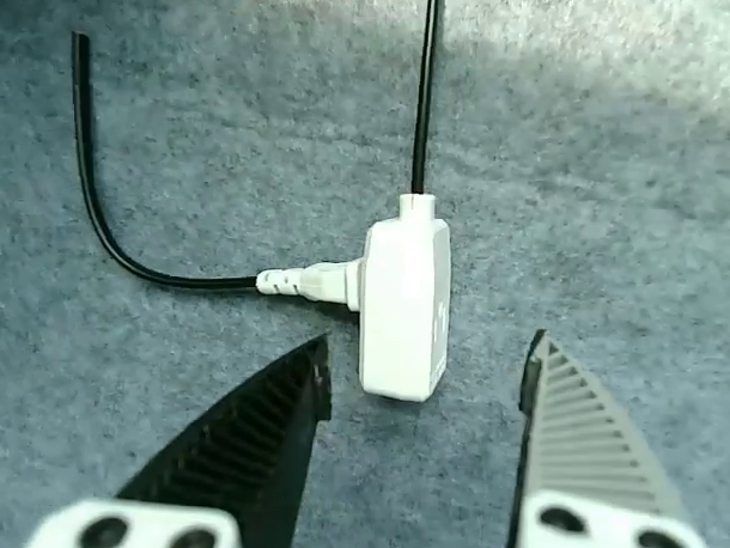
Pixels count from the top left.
In camera coordinates, the white plug @ x=311, y=282 has a depth of 0.159 meters.
The z-distance from the camera to the point at x=95, y=71 is 0.174 meters.
In this photo, of the socket block @ x=403, y=305 and the point at x=376, y=183, the one closer to the camera is the socket block @ x=403, y=305.
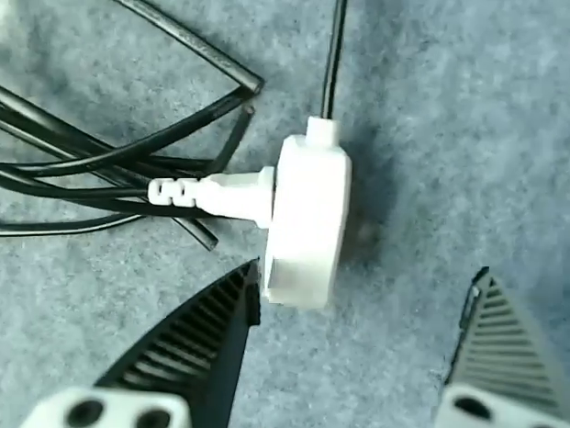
In camera coordinates, the white plug @ x=215, y=191 has a depth of 0.124 meters.
The z-distance from the camera to the white socket block @ x=307, y=219 is 0.117 meters.
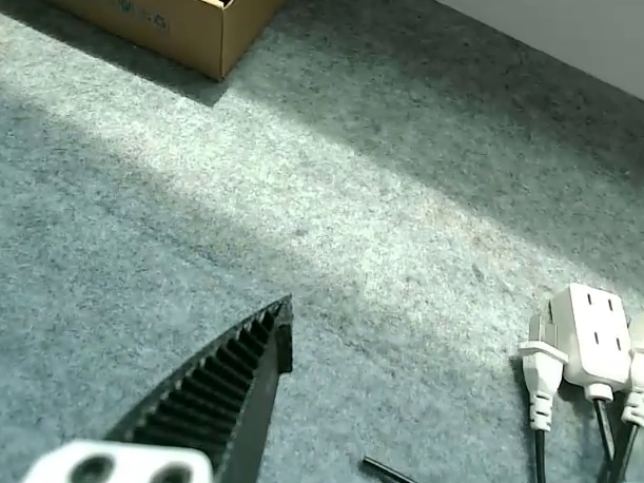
In camera coordinates, the white outlet block @ x=589, y=332 has a depth of 0.229 meters.
The z-distance from the camera to the point at x=225, y=46 is 0.266 meters.
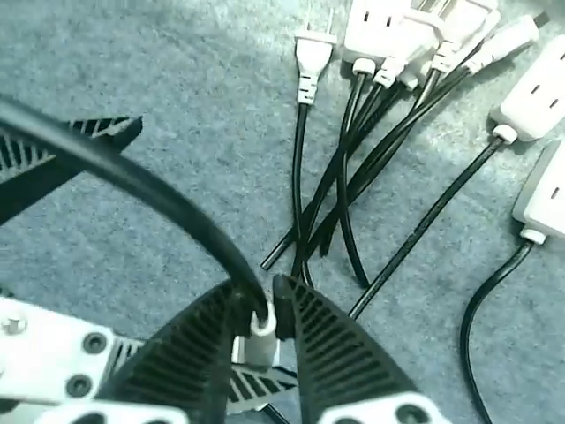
In camera coordinates, the point at x=109, y=29 has a depth of 0.237 meters.
The z-distance from the camera to the point at x=143, y=332 is 0.240 meters.
